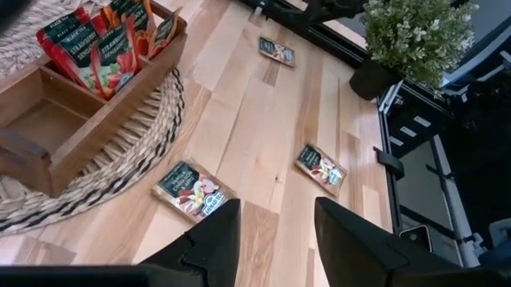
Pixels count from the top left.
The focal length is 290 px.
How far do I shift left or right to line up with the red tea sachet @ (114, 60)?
140 mm left.
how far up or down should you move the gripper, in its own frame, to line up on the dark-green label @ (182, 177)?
67 mm down.
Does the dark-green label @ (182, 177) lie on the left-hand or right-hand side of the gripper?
Left.
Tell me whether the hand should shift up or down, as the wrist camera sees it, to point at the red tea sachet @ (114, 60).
Up.
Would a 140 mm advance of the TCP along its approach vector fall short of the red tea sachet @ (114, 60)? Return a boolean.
True
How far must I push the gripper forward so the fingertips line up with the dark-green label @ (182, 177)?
Approximately 192 mm.
